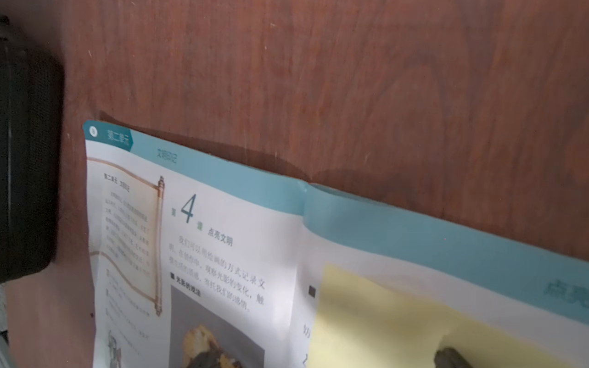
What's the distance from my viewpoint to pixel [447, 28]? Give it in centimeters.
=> 8.8
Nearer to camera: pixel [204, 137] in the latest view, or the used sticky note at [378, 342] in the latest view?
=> used sticky note at [378, 342] in the latest view
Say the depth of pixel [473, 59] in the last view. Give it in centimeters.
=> 8.4
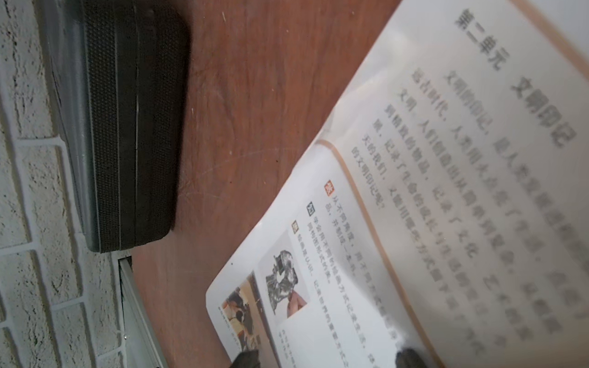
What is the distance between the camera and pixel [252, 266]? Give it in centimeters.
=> 18.2
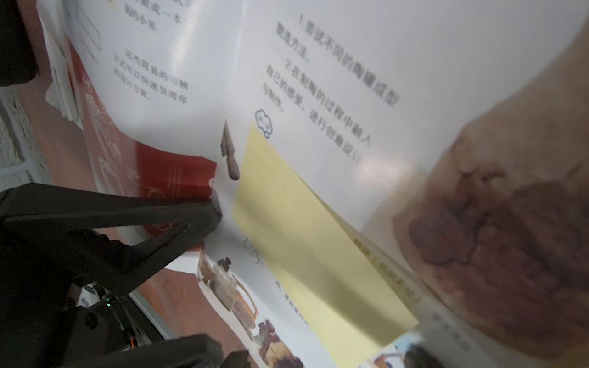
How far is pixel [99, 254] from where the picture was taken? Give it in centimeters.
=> 14.6
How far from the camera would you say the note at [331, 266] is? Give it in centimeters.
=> 10.3
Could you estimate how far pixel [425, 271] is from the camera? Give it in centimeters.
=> 7.8
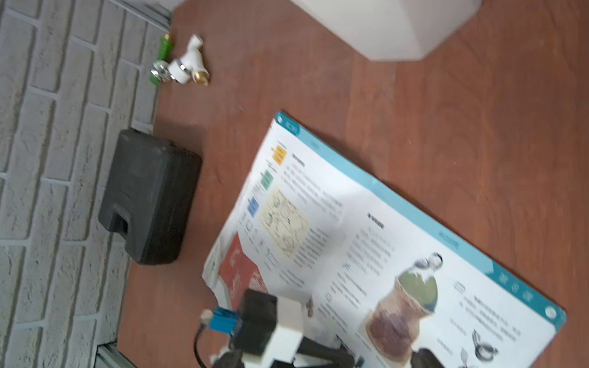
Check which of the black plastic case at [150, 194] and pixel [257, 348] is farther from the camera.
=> black plastic case at [150, 194]
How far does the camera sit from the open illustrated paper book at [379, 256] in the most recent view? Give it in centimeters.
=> 30.7
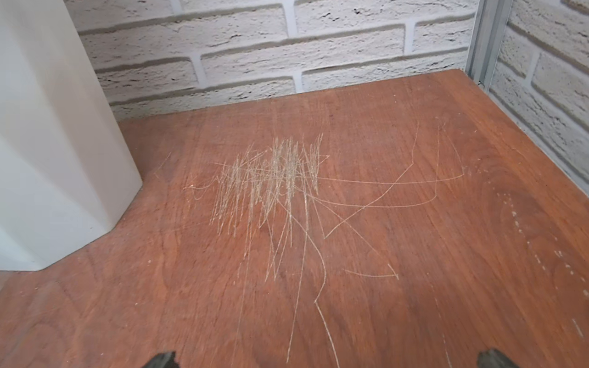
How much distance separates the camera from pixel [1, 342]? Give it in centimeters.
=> 26.5
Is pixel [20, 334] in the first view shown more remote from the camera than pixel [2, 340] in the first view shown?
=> no
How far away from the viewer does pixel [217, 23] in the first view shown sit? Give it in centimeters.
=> 15.2
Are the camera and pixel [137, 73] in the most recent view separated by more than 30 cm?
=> yes
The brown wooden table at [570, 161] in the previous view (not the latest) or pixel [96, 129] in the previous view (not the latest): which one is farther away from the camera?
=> pixel [96, 129] in the previous view (not the latest)
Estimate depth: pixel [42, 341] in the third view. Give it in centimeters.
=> 13.4
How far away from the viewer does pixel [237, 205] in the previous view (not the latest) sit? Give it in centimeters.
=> 48.5
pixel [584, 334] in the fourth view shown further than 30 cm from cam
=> no
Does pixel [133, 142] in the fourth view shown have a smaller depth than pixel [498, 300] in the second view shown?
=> no
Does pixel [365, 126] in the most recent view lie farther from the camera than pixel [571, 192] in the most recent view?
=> yes
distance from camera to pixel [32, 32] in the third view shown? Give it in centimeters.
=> 30.3
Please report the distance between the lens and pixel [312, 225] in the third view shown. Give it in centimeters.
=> 10.2
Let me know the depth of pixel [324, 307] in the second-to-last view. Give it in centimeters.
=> 34.3
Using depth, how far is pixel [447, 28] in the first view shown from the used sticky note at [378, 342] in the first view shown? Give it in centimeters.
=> 9.8
